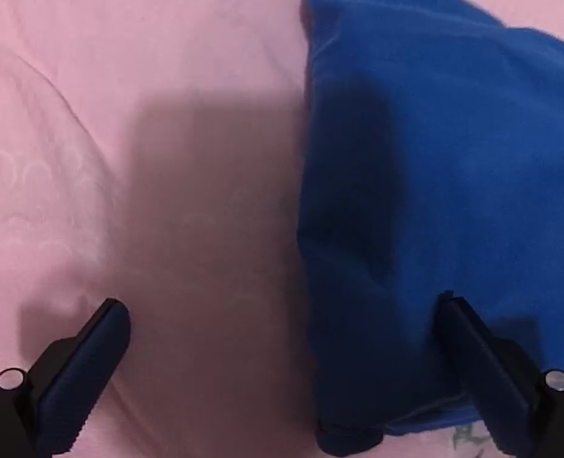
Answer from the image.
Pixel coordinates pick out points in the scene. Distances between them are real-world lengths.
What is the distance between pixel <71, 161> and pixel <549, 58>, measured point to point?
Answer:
20.2cm
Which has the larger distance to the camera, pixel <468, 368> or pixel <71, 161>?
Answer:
pixel <71, 161>
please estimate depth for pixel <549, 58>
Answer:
11.5cm
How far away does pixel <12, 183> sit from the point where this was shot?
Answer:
12.9cm
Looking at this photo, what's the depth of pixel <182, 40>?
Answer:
15.2cm
